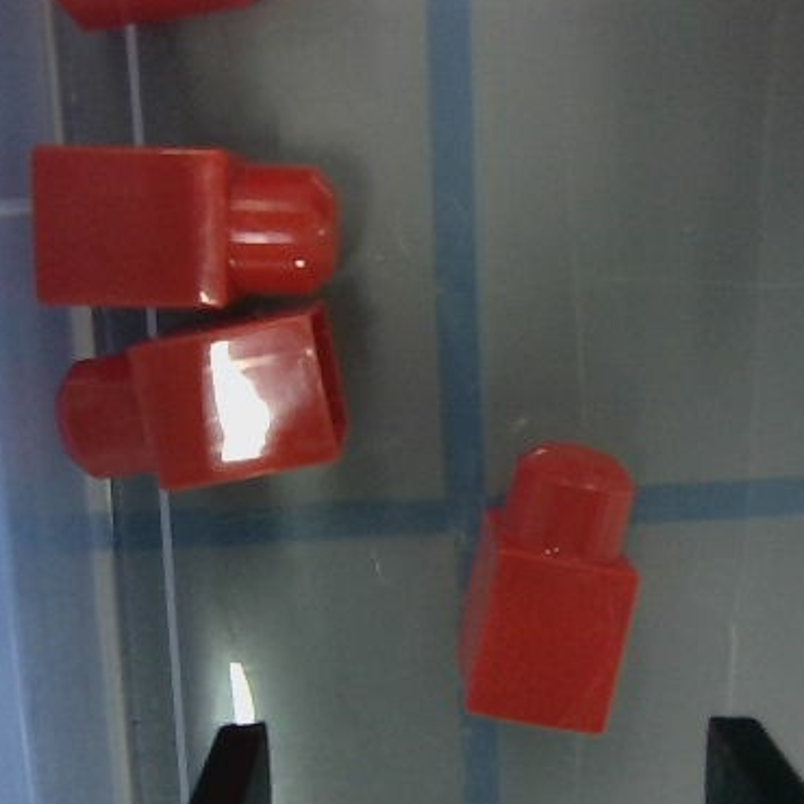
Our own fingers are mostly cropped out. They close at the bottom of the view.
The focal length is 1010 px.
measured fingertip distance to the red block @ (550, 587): 5.5 cm.
